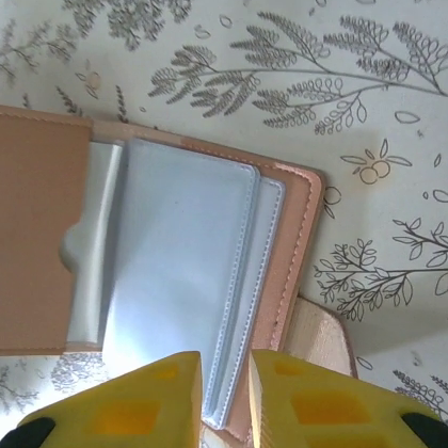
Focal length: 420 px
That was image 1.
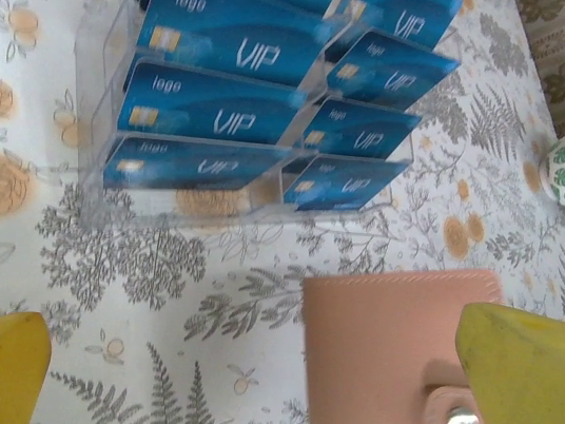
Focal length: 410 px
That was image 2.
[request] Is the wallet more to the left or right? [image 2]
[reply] right
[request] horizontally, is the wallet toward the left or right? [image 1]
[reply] left
